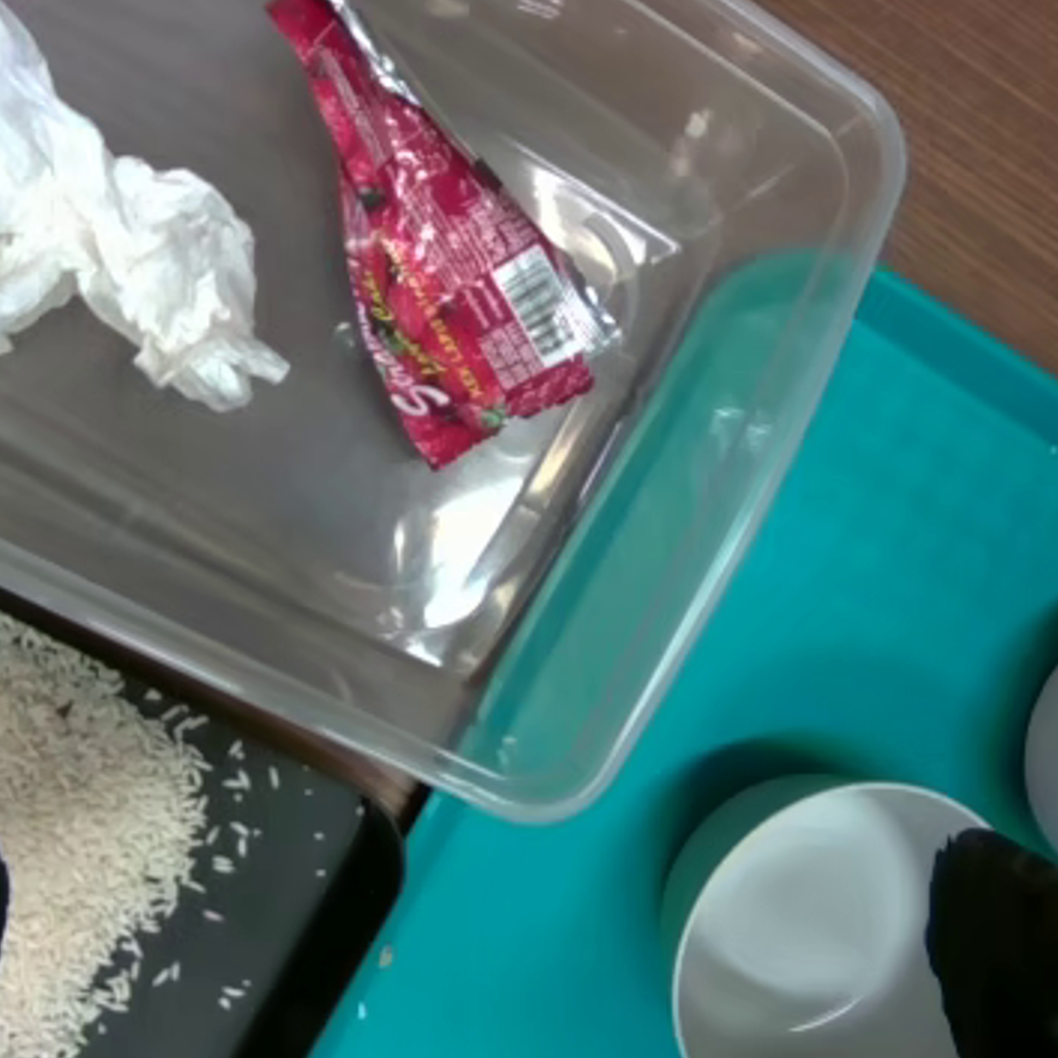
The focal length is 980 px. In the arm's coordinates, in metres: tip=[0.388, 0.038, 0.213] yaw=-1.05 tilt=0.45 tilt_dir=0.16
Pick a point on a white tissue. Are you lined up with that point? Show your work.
White tissue: at (67, 222)
Spot straight below the gripper: (349, 604)
Gap right in the picture ≈ -0.073 m
Gap up in the picture ≈ 0.102 m
Picture right, in the arm's axes = (cos(yaw), sin(yaw)) = (cos(-1.05), sin(-1.05)) = (0.498, -0.867)
Picture up, in the arm's axes = (-sin(yaw), cos(yaw)) = (0.867, 0.498)
Move = gap right × picture right + gap up × picture up = -0.073 × (0.498, -0.867) + 0.102 × (0.867, 0.498) = (0.052, 0.114) m
Target = tip + move = (0.388, 0.038) + (0.052, 0.114) = (0.440, 0.152) m
Length of the move = √(0.052² + 0.114²) = 0.125 m
Lined up (within 0.02 m)? 0.125 ≥ 0.02, so no
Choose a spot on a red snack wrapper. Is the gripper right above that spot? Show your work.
Red snack wrapper: at (479, 315)
Spot straight below the gripper: (349, 604)
Gap right in the picture ≈ 0.035 m
Gap up in the picture ≈ 0.088 m
Picture right, in the arm's axes = (cos(yaw), sin(yaw)) = (cos(-1.05), sin(-1.05)) = (0.498, -0.867)
Picture up, in the arm's axes = (-sin(yaw), cos(yaw)) = (0.867, 0.498)
Move = gap right × picture right + gap up × picture up = 0.035 × (0.498, -0.867) + 0.088 × (0.867, 0.498) = (0.094, 0.013) m
Target = tip + move = (0.388, 0.038) + (0.094, 0.013) = (0.482, 0.051) m
Length of the move = √(0.094² + 0.013²) = 0.095 m
Lined up (within 0.02 m)? 0.095 ≥ 0.02, so no
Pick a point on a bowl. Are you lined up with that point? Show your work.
Bowl: at (805, 865)
Spot straight below the gripper: (349, 604)
Gap right in the picture ≈ 0.156 m
Gap up in the picture ≈ -0.090 m
Picture right, in the arm's axes = (cos(yaw), sin(yaw)) = (cos(-1.05), sin(-1.05)) = (0.498, -0.867)
Picture up, in the arm's axes = (-sin(yaw), cos(yaw)) = (0.867, 0.498)
Move = gap right × picture right + gap up × picture up = 0.156 × (0.498, -0.867) + (-0.090) × (0.867, 0.498) = (0.000, -0.180) m
Target = tip + move = (0.388, 0.038) + (0.000, -0.180) = (0.388, -0.142) m
Length of the move = √(0.000² + (-0.180)²) = 0.180 m
Lined up (within 0.02 m)? 0.180 ≥ 0.02, so no
